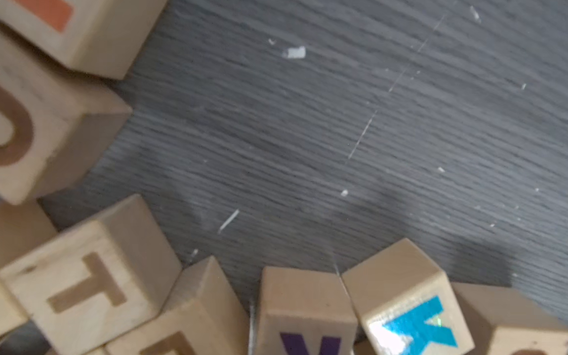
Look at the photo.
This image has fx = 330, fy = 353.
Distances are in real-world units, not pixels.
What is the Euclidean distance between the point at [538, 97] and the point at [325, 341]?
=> Just about 0.109 metres.
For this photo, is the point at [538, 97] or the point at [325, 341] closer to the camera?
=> The point at [325, 341] is closer.
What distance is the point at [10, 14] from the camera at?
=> About 0.076 metres from the camera.
